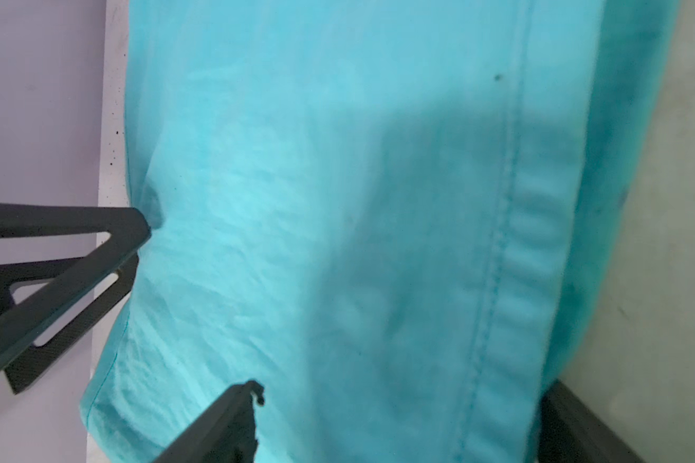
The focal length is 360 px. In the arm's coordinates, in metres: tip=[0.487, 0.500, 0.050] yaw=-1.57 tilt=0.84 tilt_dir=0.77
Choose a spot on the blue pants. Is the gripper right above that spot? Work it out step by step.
Blue pants: pixel (356, 136)
Going straight down, the gripper lands at: (405, 398)
Gap right in the picture ≈ -0.011 m
Gap up in the picture ≈ 0.070 m
Picture right, in the arm's axes = (cos(yaw), sin(yaw)) = (cos(-1.57), sin(-1.57)) = (0.001, -1.000)
Picture up, in the arm's axes = (-sin(yaw), cos(yaw)) = (1.000, 0.001)
Move = gap right × picture right + gap up × picture up = -0.011 × (0.001, -1.000) + 0.070 × (1.000, 0.001) = (0.070, 0.011) m
New position = tip + move = (0.487, 0.500) + (0.070, 0.011) = (0.557, 0.511) m
Distance to move = √(0.070² + 0.011²) = 0.071 m
Lined up (within 0.02 m)? 0.071 ≥ 0.02, so no
